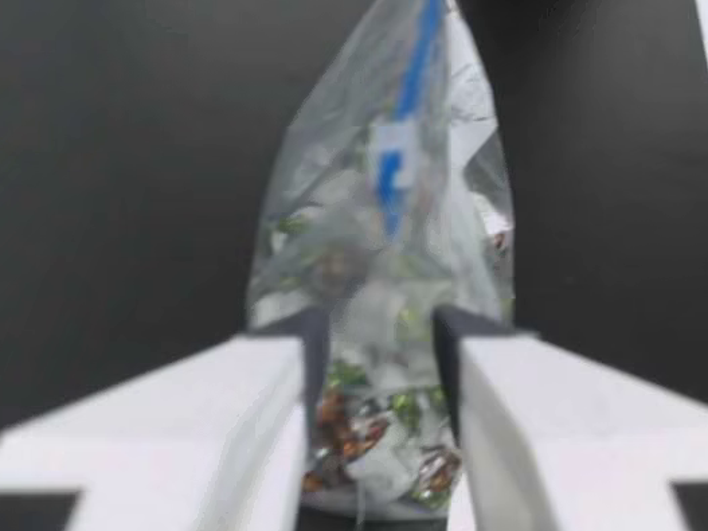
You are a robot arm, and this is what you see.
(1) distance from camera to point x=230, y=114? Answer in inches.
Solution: Maybe 15.2 inches.
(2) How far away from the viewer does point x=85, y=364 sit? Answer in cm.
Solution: It's about 29.7 centimetres away.
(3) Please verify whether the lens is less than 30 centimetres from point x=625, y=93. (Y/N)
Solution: N
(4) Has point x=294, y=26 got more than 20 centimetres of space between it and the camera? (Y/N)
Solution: Y
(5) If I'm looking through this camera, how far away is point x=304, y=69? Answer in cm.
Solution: About 40.9 centimetres from the camera.
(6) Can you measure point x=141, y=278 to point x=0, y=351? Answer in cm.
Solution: About 5.4 centimetres apart.
